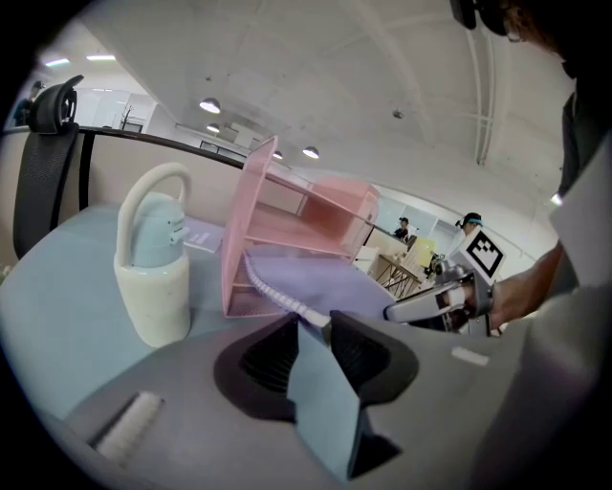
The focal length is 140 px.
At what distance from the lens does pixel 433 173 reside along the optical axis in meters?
2.623

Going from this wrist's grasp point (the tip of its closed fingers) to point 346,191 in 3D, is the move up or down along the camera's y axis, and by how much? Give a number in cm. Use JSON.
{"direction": "up", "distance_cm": 19.0}

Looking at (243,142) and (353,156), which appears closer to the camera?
(353,156)

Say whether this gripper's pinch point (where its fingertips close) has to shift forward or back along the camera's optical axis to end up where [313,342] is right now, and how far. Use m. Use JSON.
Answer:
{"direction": "forward", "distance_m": 0.125}

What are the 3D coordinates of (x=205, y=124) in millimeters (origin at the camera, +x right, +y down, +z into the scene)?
(-3984, -4577, 3888)

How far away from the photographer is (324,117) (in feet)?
11.217

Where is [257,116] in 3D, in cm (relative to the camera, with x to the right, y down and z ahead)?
(-185.2, -466.0, 409.8)

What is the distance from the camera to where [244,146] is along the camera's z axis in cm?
509.9

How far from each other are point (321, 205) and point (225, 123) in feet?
22.671

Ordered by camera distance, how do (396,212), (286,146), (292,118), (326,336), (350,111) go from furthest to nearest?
(286,146)
(396,212)
(292,118)
(350,111)
(326,336)

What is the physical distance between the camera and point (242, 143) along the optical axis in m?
4.979

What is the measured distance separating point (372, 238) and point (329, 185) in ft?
3.771

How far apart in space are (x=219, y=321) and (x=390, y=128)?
4.696m

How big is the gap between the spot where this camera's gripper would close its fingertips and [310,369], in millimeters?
163

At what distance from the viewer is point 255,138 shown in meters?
5.113

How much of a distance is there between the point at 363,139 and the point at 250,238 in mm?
5156

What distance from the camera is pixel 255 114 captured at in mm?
3986

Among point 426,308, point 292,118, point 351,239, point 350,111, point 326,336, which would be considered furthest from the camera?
point 292,118

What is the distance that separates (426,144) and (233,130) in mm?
6676

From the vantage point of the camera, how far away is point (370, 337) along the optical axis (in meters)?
0.065

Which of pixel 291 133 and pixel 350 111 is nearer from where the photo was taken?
pixel 350 111

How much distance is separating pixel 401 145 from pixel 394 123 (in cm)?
65.1

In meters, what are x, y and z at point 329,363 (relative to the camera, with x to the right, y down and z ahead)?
(0.036, 0.206, 0.203)

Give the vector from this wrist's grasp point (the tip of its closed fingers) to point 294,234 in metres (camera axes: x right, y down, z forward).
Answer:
(-0.034, -0.068, 0.150)

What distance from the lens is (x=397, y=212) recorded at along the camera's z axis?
15.259 ft

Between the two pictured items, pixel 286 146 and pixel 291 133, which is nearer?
pixel 291 133

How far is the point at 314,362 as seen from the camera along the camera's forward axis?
0.197 metres
